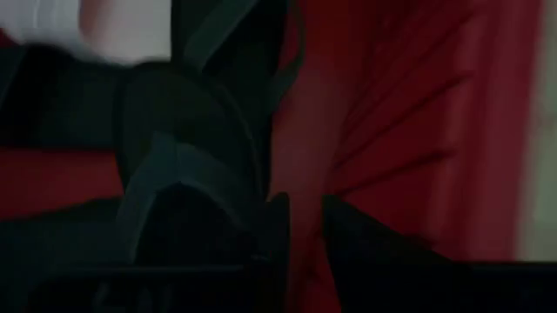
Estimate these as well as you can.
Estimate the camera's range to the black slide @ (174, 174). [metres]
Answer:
0.162
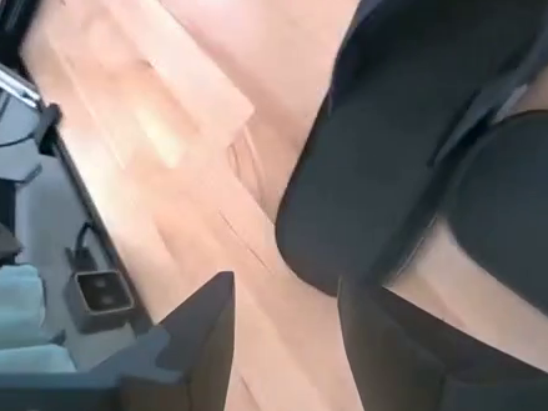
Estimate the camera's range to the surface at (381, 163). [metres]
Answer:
0.232
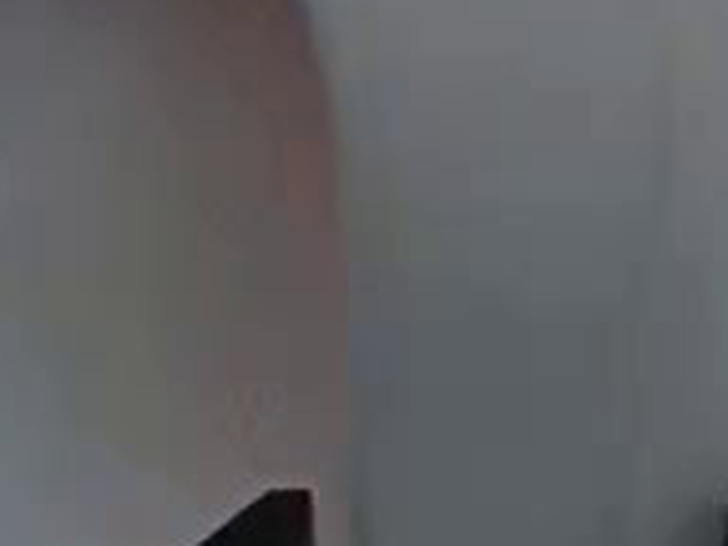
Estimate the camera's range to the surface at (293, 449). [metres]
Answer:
0.146
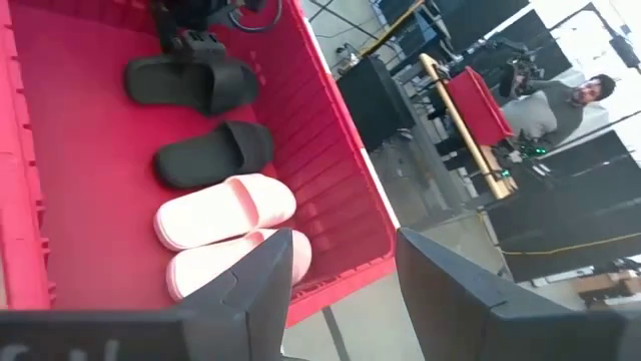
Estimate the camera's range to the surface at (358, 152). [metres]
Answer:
0.510
